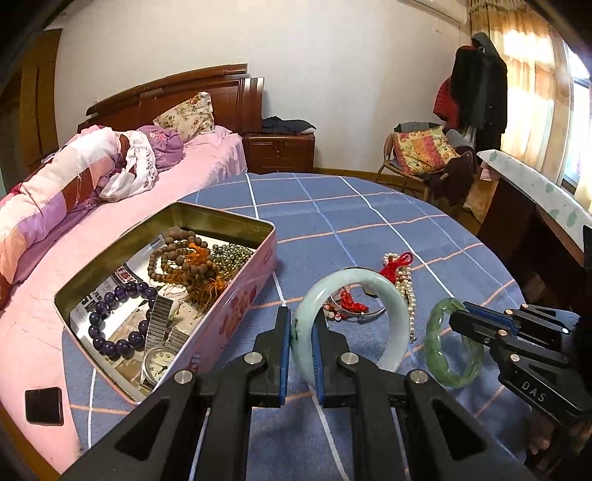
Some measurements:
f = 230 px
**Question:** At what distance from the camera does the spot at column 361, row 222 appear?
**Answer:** about 0.318 metres

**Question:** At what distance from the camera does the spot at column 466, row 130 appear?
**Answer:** about 1.233 metres

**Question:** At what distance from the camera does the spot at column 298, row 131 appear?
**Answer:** about 1.566 metres

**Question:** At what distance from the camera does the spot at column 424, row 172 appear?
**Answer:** about 1.189 metres

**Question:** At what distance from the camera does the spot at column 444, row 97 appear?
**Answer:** about 1.258 metres

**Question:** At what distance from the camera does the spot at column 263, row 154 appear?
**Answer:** about 1.559 metres

